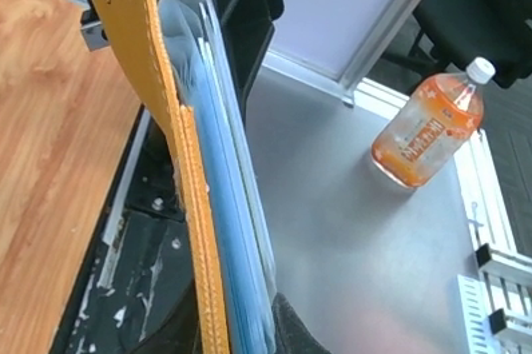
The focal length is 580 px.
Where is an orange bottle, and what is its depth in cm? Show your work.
Location: (432, 127)
Edge pixels: (391, 176), (486, 60)
Size in the image = sqrt((486 - 391)^2 + (176 - 60)^2) = 150 px
True size: about 20.0 cm
Distance from the camera = focal length * true size / size in the image = 580 * 20.0 / 150 = 77.3 cm
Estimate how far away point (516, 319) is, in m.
0.743
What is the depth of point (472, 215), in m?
0.888
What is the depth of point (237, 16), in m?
0.197
